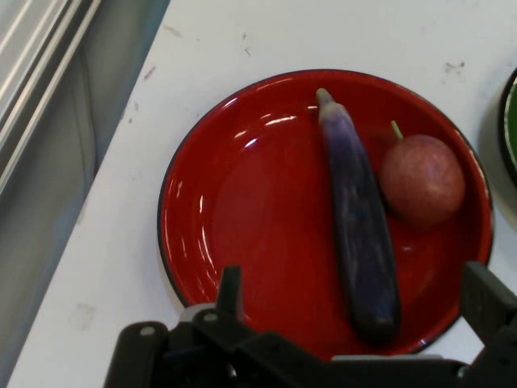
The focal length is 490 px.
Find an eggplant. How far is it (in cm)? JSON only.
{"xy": [365, 256], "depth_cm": 33.5}
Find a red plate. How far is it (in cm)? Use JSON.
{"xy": [245, 197], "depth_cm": 41.0}
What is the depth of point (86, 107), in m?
0.759
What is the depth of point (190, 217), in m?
0.399
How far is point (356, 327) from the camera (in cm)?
32.7
